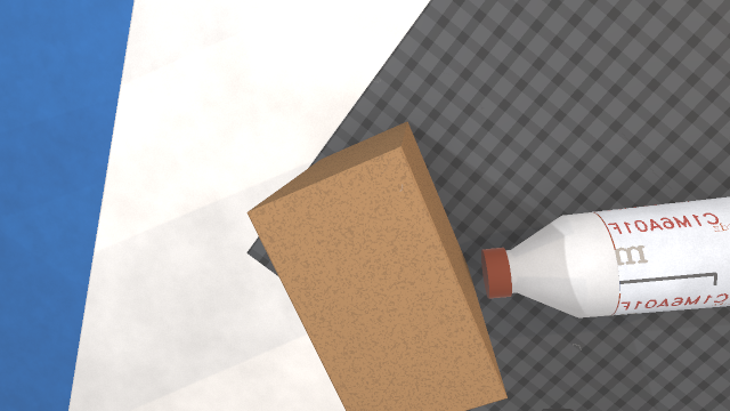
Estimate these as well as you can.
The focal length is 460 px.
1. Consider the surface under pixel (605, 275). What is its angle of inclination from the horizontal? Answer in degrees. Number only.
10
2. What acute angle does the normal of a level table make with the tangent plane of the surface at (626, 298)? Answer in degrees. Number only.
70
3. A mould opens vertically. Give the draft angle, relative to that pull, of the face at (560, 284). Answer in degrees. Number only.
61
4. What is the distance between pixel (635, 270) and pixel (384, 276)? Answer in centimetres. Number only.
15.4
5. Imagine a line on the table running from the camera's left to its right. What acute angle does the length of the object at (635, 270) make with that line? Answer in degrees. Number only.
8
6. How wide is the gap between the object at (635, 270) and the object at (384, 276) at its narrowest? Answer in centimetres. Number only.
0.8
